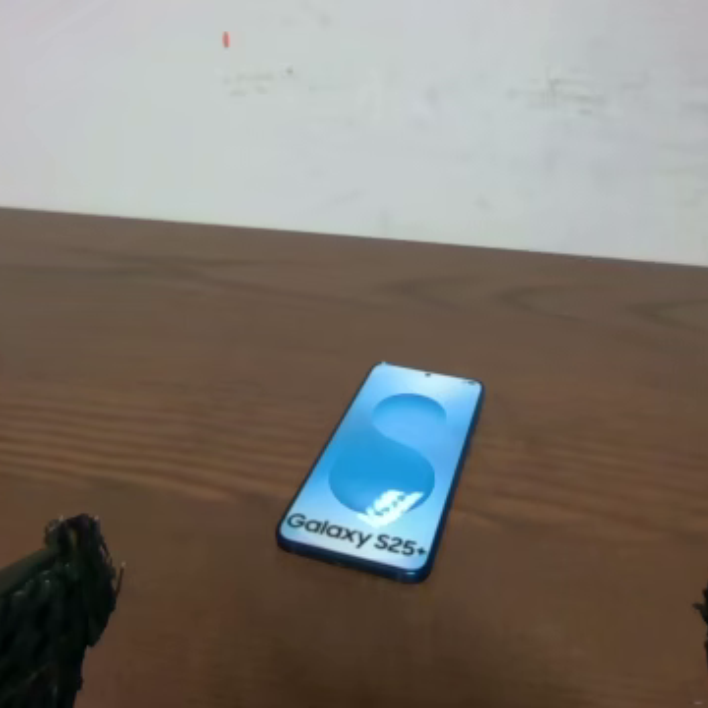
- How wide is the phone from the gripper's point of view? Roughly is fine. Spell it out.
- seven centimetres
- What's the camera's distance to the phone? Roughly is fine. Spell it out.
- thirty-one centimetres
